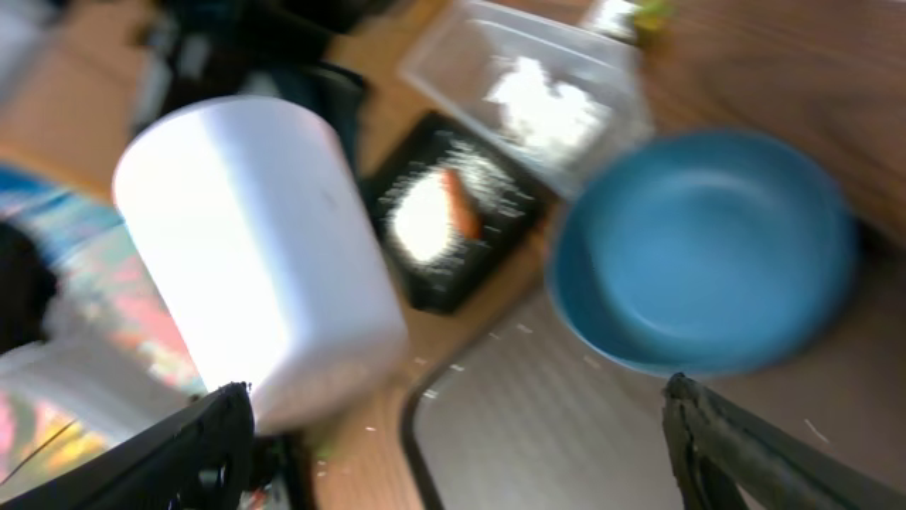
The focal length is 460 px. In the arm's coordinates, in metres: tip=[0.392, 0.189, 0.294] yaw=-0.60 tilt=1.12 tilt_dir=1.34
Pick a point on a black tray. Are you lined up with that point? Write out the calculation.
Black tray: at (439, 288)
Spot straight below the gripper: (725, 506)
Offset right in the picture: about -0.236 m
Offset up in the picture: about 0.232 m
Picture right, in the arm's axes = (cos(yaw), sin(yaw)) = (cos(-0.60), sin(-0.60)) = (0.825, -0.565)
Picture up, in the arm's axes = (-sin(yaw), cos(yaw)) = (0.565, 0.825)
Move = offset right * picture right + offset up * picture up = -0.236 * (0.825, -0.565) + 0.232 * (0.565, 0.825) = (-0.064, 0.325) m
Goal = tip + move = (0.392, 0.189) + (-0.064, 0.325) = (0.328, 0.514) m
Length of the move = sqrt((-0.064)^2 + 0.325^2) = 0.331 m
Lined up (within 0.02 m)? 0.331 >= 0.02, so no
